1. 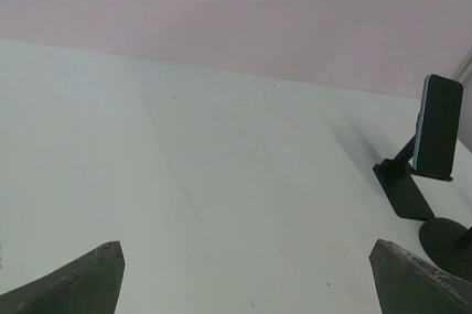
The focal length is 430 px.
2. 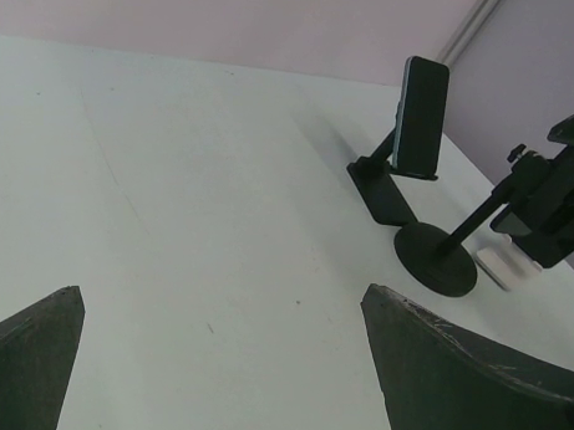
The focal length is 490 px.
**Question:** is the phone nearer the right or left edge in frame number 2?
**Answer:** right

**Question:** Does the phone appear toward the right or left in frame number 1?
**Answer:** right

